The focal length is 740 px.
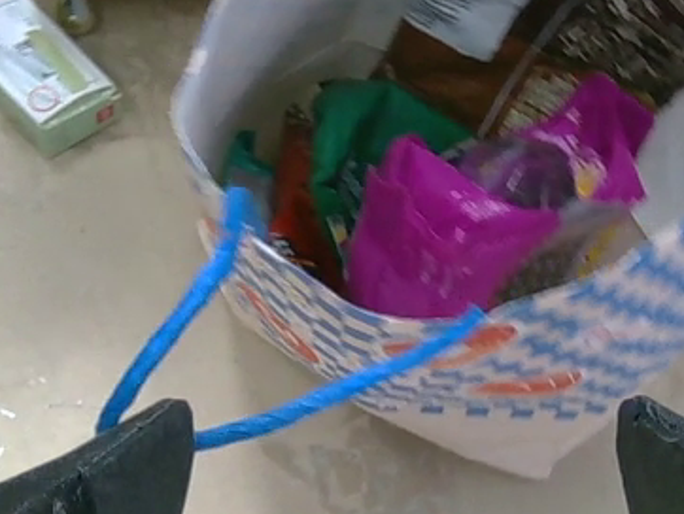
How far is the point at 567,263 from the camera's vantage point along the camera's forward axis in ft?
1.11

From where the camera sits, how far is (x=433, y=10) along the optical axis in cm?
43.7

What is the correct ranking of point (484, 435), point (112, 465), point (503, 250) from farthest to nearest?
point (484, 435)
point (503, 250)
point (112, 465)

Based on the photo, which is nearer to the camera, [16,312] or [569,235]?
[569,235]

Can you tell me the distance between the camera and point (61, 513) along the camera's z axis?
9.4 cm

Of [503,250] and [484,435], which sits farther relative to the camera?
[484,435]

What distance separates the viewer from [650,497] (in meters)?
0.12

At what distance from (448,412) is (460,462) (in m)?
0.13

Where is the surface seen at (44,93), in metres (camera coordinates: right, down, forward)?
(-0.176, -0.096, 0.470)

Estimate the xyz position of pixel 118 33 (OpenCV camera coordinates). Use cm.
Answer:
(-15.5, -15.5, 55.1)

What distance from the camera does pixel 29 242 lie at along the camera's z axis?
18.25 inches

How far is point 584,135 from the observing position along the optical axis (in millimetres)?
351

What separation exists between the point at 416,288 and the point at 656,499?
0.664 ft

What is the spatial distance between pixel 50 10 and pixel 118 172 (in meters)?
0.12

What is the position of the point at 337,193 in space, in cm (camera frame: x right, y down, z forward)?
(-0.2, -3.0, 37.4)

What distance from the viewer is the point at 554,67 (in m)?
0.43

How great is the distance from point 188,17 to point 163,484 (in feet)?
1.63

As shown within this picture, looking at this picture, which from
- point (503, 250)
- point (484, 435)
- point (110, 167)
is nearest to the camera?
point (503, 250)

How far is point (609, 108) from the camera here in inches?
14.03

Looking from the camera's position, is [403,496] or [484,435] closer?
[484,435]

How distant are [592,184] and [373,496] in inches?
8.70

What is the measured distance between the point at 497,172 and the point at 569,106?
0.05 meters

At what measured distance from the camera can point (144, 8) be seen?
1.859 feet
